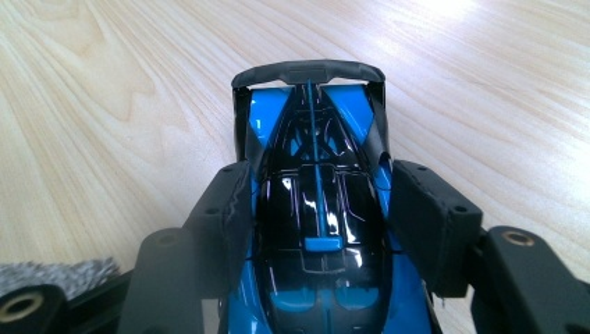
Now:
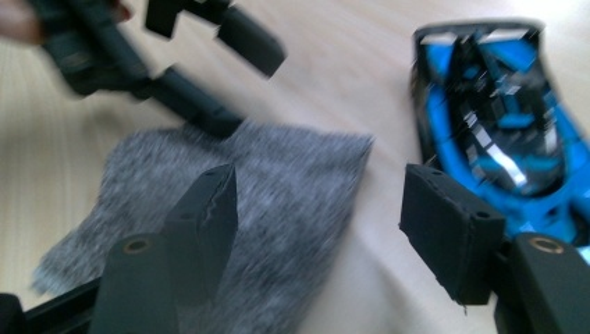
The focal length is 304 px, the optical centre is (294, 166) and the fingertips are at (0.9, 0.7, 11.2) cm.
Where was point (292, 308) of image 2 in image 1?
out of view
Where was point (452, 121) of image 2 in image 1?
[256, 233]
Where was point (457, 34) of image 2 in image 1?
[289, 83]
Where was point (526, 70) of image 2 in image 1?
[363, 136]
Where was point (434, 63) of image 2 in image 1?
[255, 129]
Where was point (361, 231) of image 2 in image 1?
out of view
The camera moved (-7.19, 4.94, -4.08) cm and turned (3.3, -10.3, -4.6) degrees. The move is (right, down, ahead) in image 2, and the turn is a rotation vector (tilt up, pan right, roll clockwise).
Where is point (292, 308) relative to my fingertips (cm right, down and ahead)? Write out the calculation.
Match in image 1: out of view, so can't triangulate
Depth ≈ 11.2 cm
Right of the camera = (x - centre x) × depth / focal length = (292 - 294) × 11.2 / 304 = -0.1 cm
Down from the camera = (y - centre y) × depth / focal length = (308 - 166) × 11.2 / 304 = 5.2 cm
Offset = (right, down, depth) - fingertips = (-0.1, 5.2, 11.2) - (0.9, 0.7, 11.2) = (-1.0, 4.5, 0.0) cm
Between the fingers? no
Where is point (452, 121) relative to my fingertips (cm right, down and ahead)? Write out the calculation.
Match in image 1: (256, 233)
Lens distortion: small
With the camera's turn undone = (256, 233) rotated by (-3.3, 10.3, 4.6) degrees = (305, 250)
Parallax in x = 305 - 452 = -147 px
Pixels from centre = 305 - 294 = 11 px
Depth = (focal length × move right - pixels from centre × move ahead) / parallax = (304 × (-7.19) - 11 × (-4.08)) / (-147) = (-2185.76 - (-44.88)) / (-147) = -2140.88 / (-147) = 14.6 cm
Right of the camera = (x - centre x) × depth / focal length = (452 - 294) × 14.6 / 304 = 7.6 cm
Down from the camera = (y - centre y) × depth / focal length = (121 - 166) × 14.6 / 304 = -2.2 cm
Offset = (right, down, depth) - fingertips = (7.6, -2.2, 14.6) - (0.9, 0.7, 11.2) = (6.7, -2.9, 3.4) cm
Between the fingers? no
